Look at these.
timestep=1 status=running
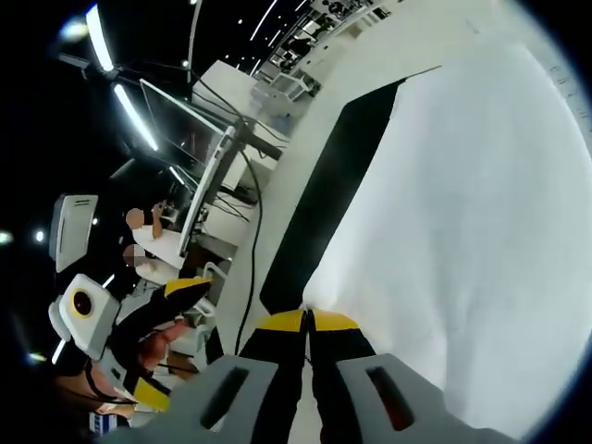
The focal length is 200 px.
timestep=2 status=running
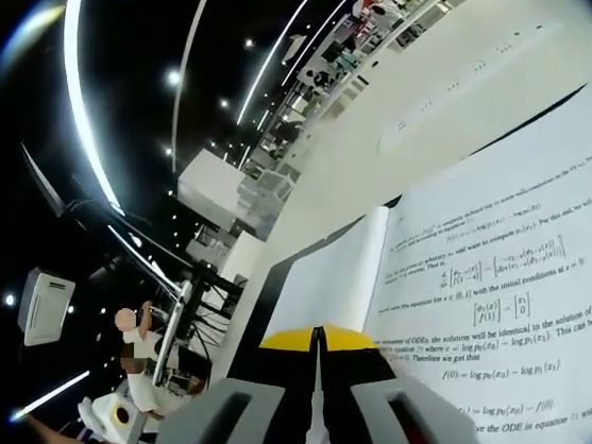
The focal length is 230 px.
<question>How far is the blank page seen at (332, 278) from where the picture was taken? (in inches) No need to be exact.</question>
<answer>7</answer>
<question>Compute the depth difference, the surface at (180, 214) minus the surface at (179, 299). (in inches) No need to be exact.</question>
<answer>170</answer>
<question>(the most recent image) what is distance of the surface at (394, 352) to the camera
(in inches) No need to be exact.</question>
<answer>3</answer>
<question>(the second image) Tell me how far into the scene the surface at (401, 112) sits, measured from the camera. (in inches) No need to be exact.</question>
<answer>10</answer>
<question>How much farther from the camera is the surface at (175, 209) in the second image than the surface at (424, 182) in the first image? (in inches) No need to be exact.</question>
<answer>182</answer>
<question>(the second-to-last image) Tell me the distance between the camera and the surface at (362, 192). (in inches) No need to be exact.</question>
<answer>6</answer>
